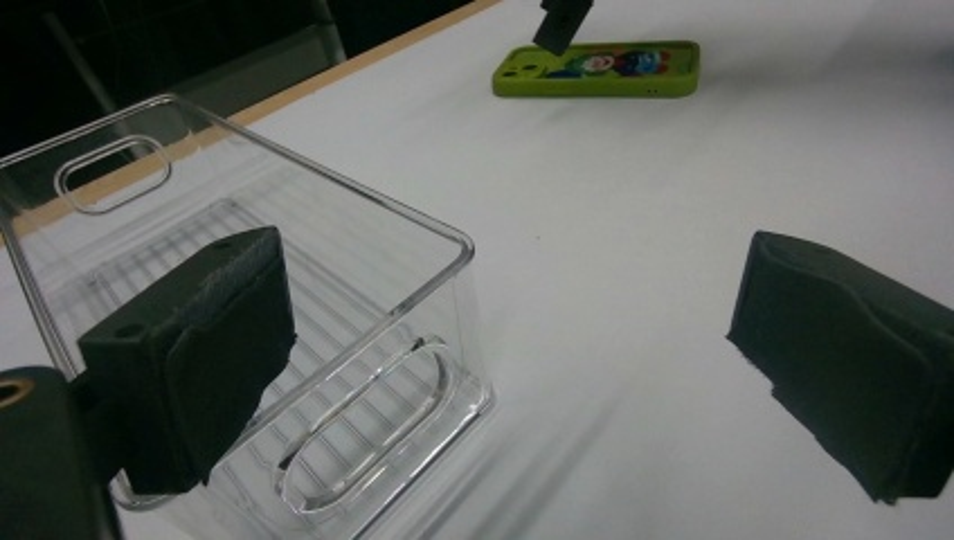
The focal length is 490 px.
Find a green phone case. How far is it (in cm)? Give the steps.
Pixel: (651, 68)
Edges: (498, 68), (698, 68)
Span in pixels = 698 - 498 = 200 px
Physical span ~ 15.0 cm
Distance = focal length * physical span / span in pixels = 490 * 15.0 / 200 = 36.8 cm
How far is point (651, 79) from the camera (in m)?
0.343
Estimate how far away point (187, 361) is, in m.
0.064
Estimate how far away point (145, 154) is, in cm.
27.9
